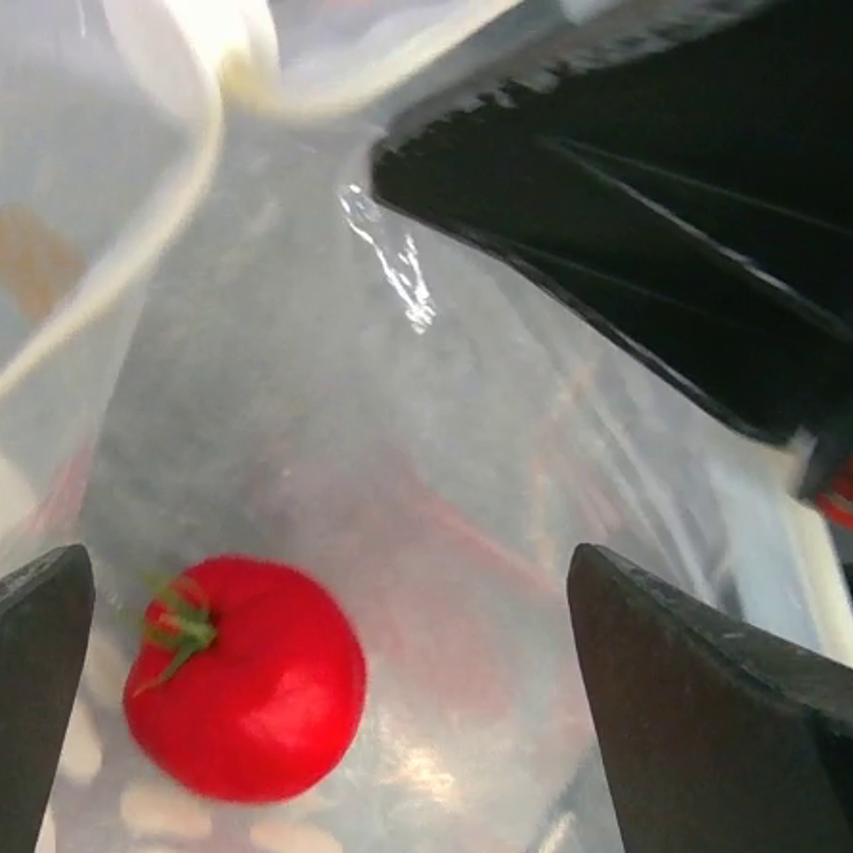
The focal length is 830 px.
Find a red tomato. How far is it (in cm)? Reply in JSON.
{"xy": [247, 676], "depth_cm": 25.4}
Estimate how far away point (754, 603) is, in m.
0.425
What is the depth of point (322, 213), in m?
0.378
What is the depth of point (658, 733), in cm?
10.8
